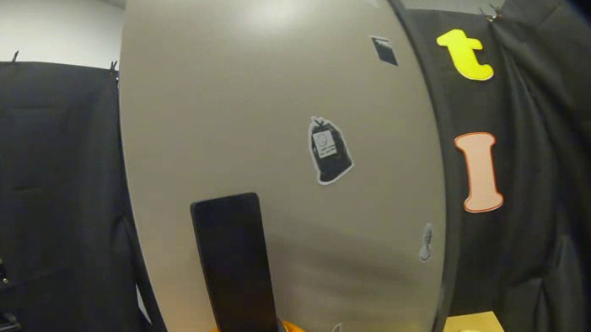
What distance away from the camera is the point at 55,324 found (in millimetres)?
469

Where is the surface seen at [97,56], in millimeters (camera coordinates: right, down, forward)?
(-1125, -832, 1170)

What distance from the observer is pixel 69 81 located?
0.722 m

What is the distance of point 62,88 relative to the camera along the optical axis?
0.694m

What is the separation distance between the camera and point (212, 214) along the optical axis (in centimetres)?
11.1

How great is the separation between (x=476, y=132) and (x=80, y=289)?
1484 millimetres

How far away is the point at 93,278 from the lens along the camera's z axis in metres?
0.651

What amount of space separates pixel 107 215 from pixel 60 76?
669 millimetres

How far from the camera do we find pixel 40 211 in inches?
22.28

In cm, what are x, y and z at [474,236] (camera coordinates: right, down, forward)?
(61.5, 22.9, 73.4)

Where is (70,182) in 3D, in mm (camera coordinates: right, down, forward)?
(-761, 23, 681)

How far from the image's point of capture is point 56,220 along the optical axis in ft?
1.990

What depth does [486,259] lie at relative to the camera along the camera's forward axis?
2.369 feet

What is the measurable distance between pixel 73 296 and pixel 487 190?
1475 mm

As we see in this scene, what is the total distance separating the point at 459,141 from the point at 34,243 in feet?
4.688

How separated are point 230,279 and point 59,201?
36.05 inches

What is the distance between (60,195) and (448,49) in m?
1.471

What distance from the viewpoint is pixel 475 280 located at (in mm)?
722
